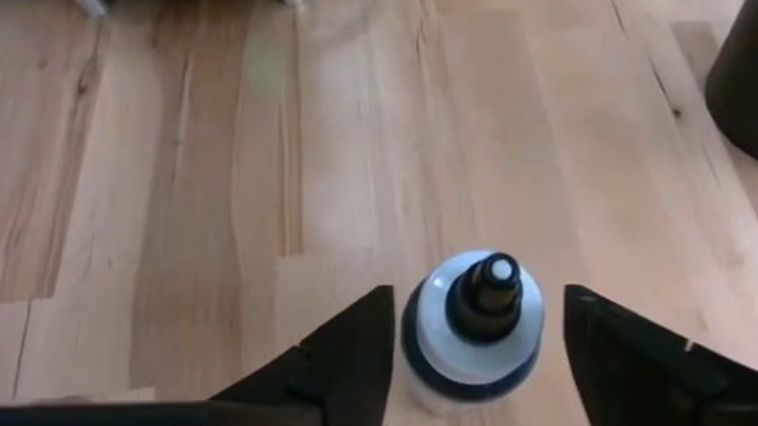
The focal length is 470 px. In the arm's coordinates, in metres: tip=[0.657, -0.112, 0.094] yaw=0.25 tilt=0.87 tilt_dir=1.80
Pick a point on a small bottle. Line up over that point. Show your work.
Small bottle: pixel (478, 340)
Spot straight below the gripper: (485, 303)
Error right in the picture ≈ -0.003 m
Error up in the picture ≈ -0.013 m
Picture right, in the arm's axes = (cos(yaw), sin(yaw)) = (cos(0.25), sin(0.25)) = (0.969, 0.247)
Picture up, in the arm's axes = (-sin(yaw), cos(yaw)) = (-0.247, 0.969)
Move = error right × picture right + error up × picture up = -0.003 × (0.969, 0.247) + (-0.013) × (-0.247, 0.969) = (0.000, -0.013) m
Goal = tip + move = (0.657, -0.112) + (0.000, -0.013) = (0.657, -0.125) m
Distance to move = √(0.000² + (-0.013)²) = 0.013 m
Lined up already (within 0.02 m)? 0.013 < 0.02, so yes
